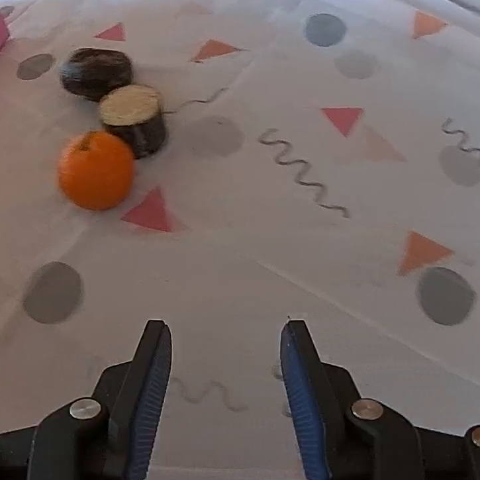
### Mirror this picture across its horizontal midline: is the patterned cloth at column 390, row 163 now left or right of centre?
right

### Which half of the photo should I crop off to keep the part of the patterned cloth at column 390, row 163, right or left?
left

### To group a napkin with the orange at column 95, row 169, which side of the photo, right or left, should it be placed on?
left

